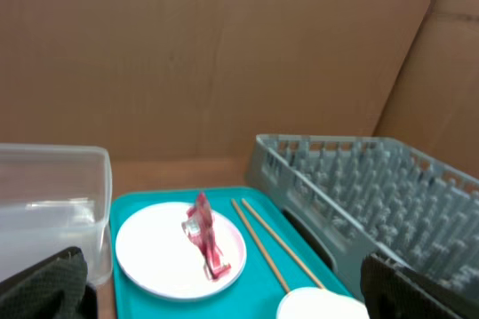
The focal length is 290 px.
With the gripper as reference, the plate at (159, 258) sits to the left.
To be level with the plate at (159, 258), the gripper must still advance 23.3 cm.
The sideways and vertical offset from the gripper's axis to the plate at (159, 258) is 9.2 cm left and 22.9 cm down.
